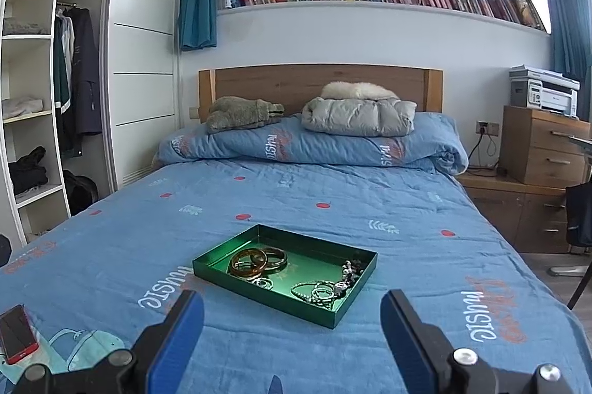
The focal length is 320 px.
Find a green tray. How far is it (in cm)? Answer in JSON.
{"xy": [312, 258], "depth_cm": 66.6}
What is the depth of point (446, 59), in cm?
164.3
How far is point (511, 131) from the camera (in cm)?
157.5
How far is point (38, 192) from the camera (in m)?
1.152
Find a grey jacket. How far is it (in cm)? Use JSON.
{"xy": [387, 118], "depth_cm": 139.4}
